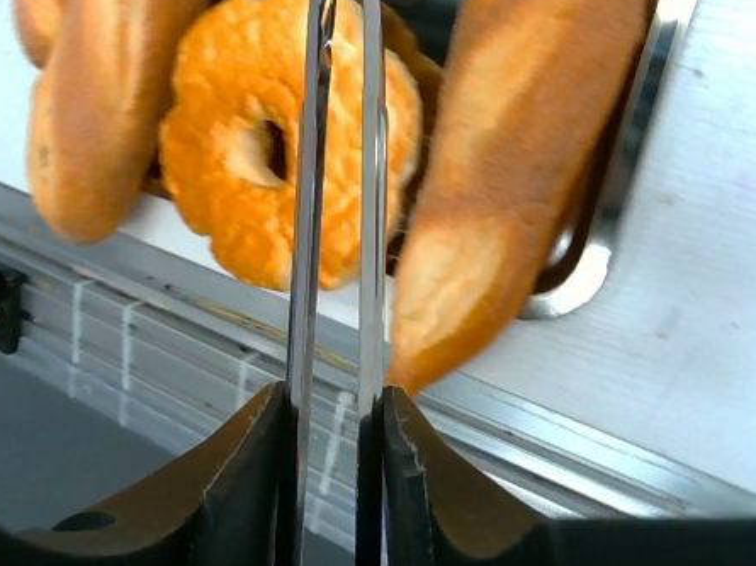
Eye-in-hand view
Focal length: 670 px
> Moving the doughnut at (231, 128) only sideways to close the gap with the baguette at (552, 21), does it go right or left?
right
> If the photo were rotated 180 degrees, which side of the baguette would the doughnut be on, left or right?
right
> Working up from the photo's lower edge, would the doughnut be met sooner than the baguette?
yes
